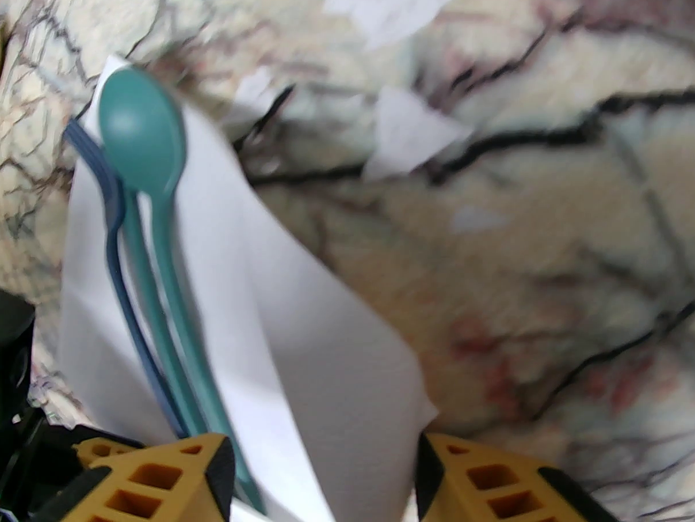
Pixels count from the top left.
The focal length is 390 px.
<question>Determine whether the spoon located at (142, 129) must be displaced right or left in the image frame to align with the gripper.
A) left
B) right</question>
<answer>B</answer>
<question>Which horizontal direction in the frame leads the napkin located at (293, 325) to the spoon located at (142, 129)?
A) left
B) right</question>
<answer>A</answer>
<question>Starting from the spoon located at (142, 129), which way in the image do you go to reach the napkin located at (293, 325): up or down?
A) up
B) down</question>
<answer>B</answer>
